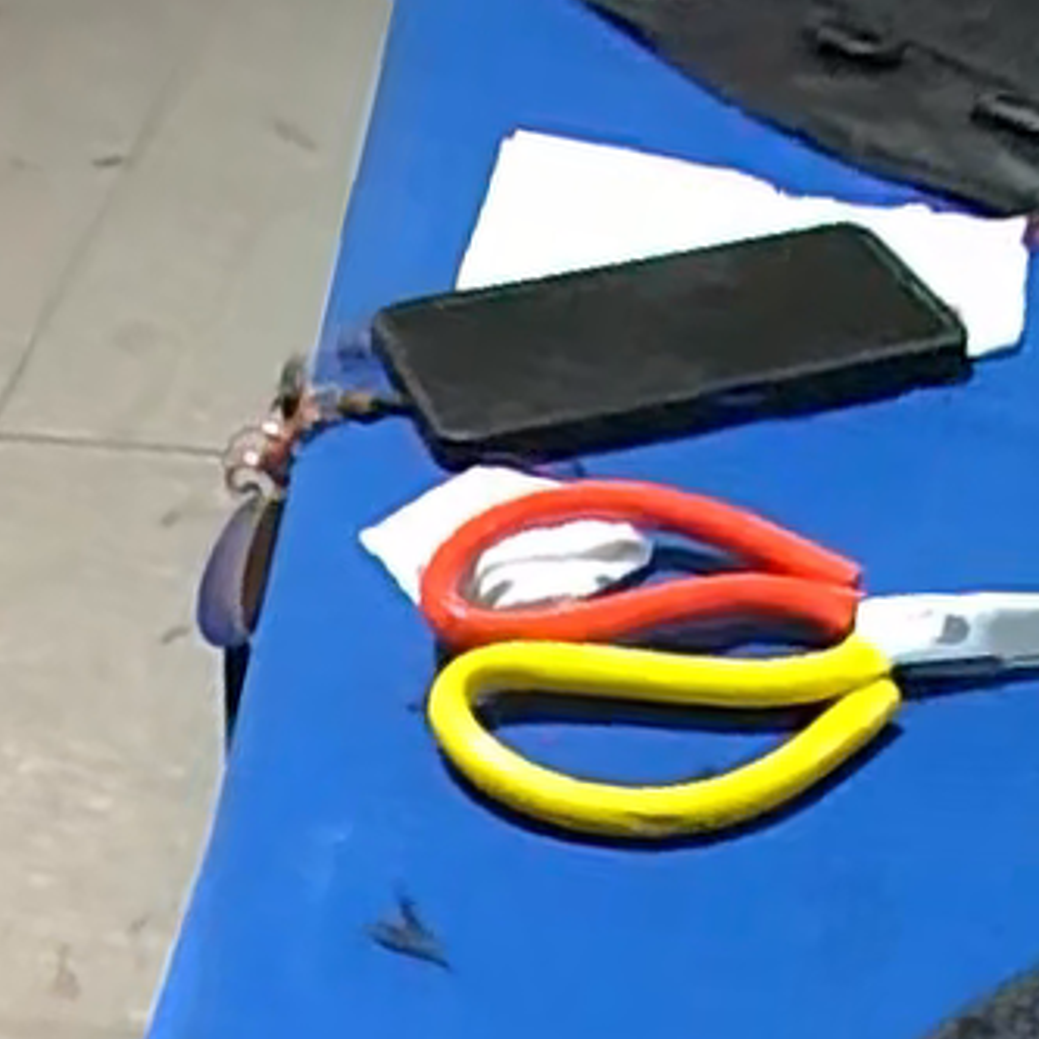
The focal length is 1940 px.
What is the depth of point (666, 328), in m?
0.56
